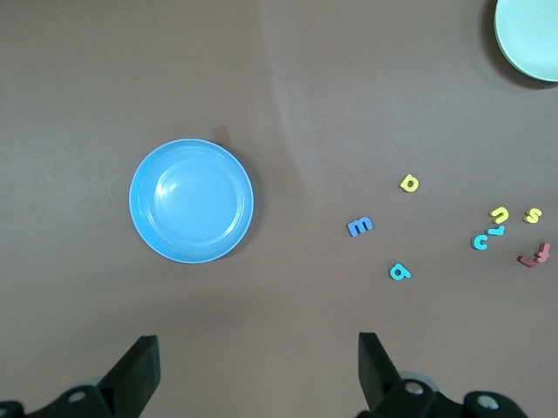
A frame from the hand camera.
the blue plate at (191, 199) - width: 0.197 m
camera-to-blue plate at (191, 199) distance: 0.553 m
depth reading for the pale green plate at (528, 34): 0.522 m
